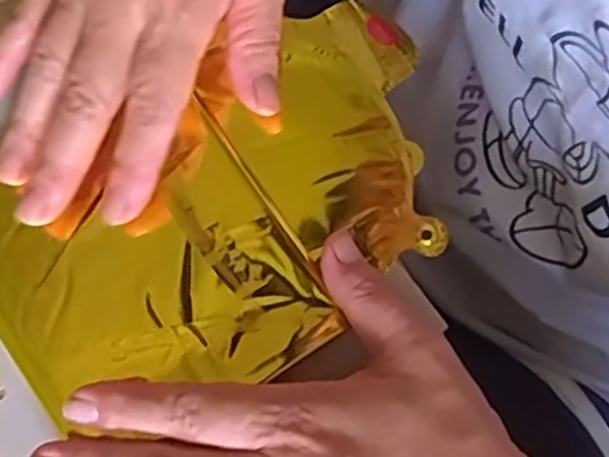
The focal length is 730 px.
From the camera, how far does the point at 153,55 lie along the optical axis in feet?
0.831

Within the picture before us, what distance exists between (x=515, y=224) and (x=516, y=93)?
0.205ft

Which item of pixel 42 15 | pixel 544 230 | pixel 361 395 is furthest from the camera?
pixel 544 230

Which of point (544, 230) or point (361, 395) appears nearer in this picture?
point (361, 395)

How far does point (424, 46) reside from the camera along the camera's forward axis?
40.3 cm

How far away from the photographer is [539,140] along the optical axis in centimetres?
32.5

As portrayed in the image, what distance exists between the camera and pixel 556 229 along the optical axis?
33.8 centimetres

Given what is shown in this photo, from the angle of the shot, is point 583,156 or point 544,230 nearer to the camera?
point 583,156

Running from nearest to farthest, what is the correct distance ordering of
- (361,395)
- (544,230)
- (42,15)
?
(361,395), (42,15), (544,230)

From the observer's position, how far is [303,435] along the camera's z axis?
24.1cm

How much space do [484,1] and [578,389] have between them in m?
0.225

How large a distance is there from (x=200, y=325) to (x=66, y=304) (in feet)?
0.168

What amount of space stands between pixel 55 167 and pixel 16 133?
0.026 meters

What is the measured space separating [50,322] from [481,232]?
0.203 meters

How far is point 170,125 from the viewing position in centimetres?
25.9

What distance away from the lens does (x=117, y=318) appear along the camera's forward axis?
10.84 inches

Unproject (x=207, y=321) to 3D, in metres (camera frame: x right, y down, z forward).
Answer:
(-0.036, 0.035, 0.276)

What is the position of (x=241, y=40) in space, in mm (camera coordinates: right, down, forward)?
(-23, -70, 272)

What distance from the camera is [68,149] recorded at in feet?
0.856

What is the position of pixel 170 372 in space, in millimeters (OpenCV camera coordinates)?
(-49, 53, 270)

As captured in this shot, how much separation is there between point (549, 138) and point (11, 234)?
0.225 m

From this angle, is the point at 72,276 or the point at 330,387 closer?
the point at 330,387

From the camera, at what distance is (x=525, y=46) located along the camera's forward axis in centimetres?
29.8
